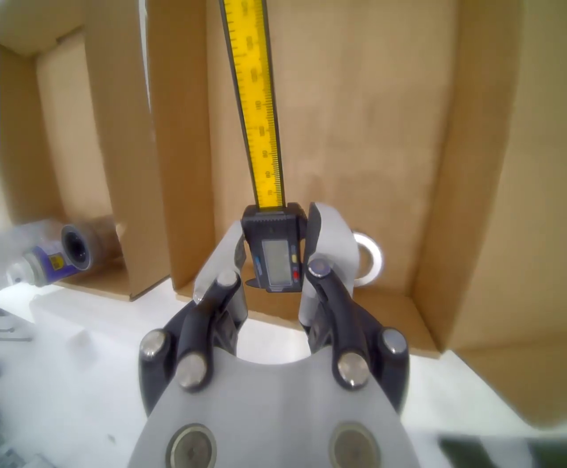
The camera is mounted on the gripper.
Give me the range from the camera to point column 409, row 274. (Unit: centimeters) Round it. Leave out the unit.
19
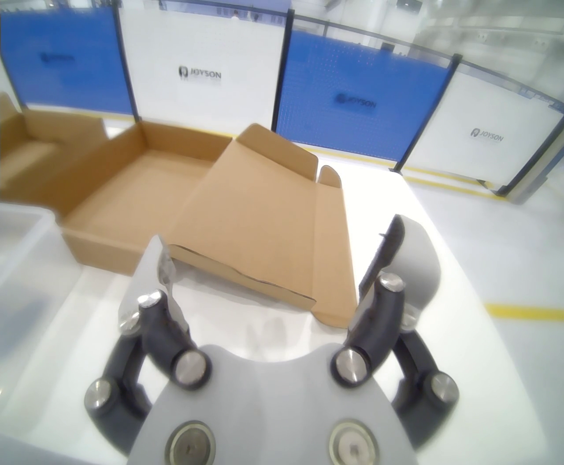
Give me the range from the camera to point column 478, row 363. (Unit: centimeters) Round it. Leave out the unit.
26
